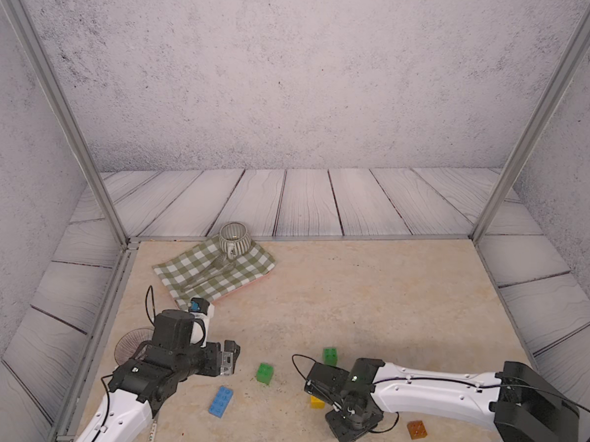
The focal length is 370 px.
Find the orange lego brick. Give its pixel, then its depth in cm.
(416, 429), 82.7 cm
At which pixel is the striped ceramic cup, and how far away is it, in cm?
(235, 240), 113.1 cm
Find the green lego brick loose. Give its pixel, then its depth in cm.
(264, 372), 90.0 cm
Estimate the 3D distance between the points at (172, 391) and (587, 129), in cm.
100.9
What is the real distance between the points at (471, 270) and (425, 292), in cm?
19.4
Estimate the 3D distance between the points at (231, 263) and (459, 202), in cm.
74.2
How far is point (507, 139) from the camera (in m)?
1.005
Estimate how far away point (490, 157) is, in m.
1.048
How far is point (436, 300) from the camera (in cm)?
107.9
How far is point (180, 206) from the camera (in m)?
1.176
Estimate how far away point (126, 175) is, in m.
1.087
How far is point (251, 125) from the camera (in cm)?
98.2
